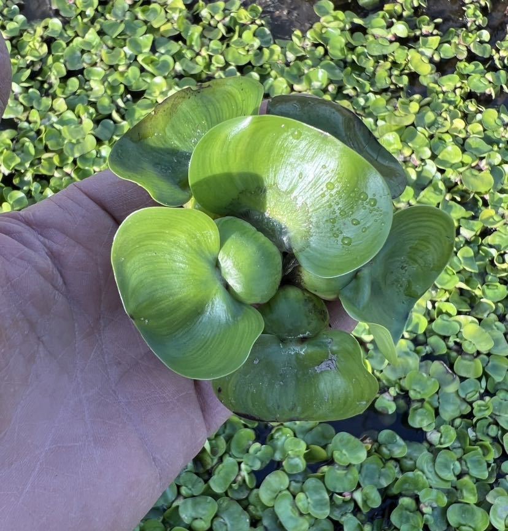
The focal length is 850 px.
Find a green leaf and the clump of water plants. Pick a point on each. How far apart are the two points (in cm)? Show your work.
Green leaf: at (294, 189), depth ≈ 25.1 cm
Clump of water plants: at (269, 246), depth ≈ 26.0 cm
Gap across the image ≈ 1.8 cm
Depth gap = 26.0 - 25.1 = 0.9 cm
Straight-line distance = √(gap across the image² + depth gap²) = √(1.8² + 0.9²) = 2.0 cm
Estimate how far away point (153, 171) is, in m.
0.273
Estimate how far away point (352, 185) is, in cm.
24.3
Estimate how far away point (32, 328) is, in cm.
27.1
